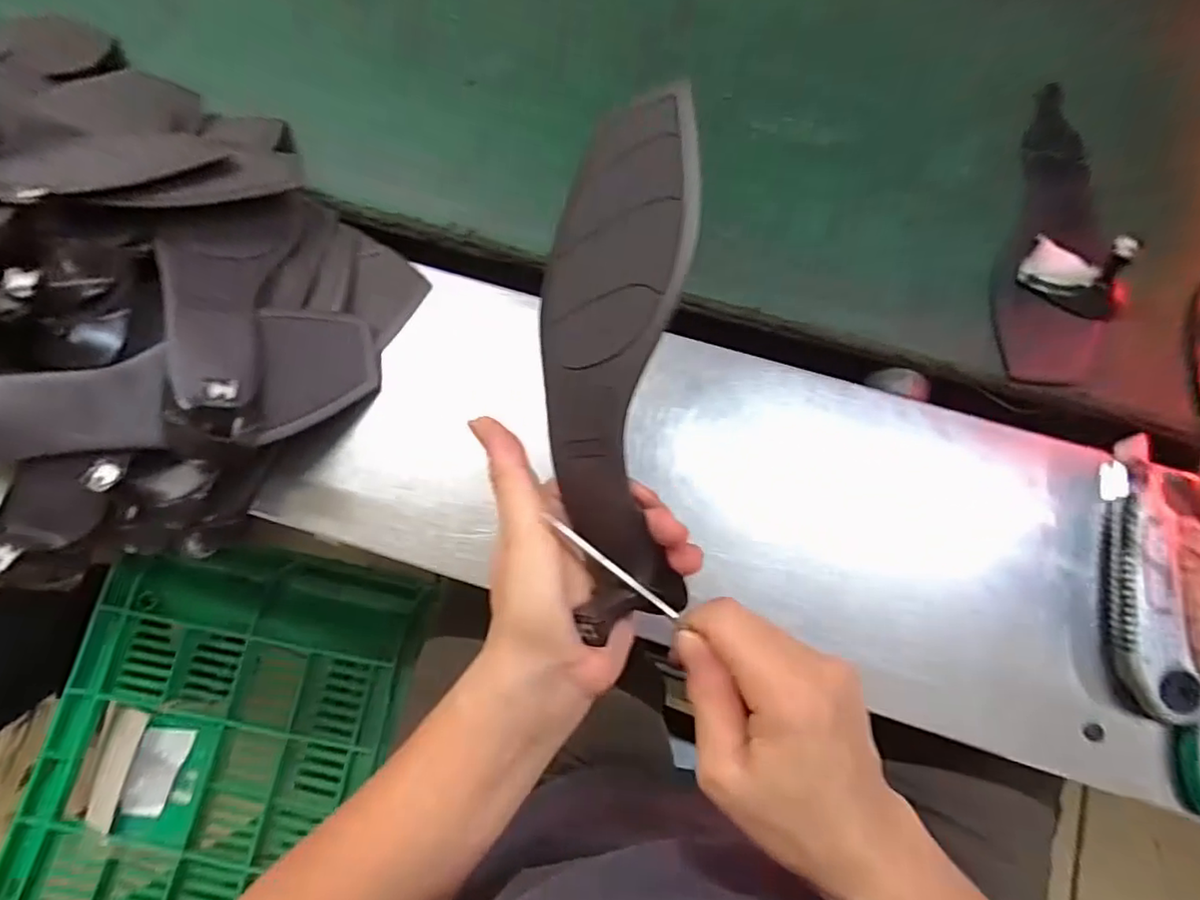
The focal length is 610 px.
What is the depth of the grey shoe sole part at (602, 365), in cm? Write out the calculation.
Edges: (616, 109), (602, 645)
Physical size ~ 23.2 cm
Apparent size = sqrt((616 - 602)**2 + (645 - 109)**2) = 536 px
Distance = focal length * physical size / apparent size = 610 * 23.2 / 536 = 26.4 cm
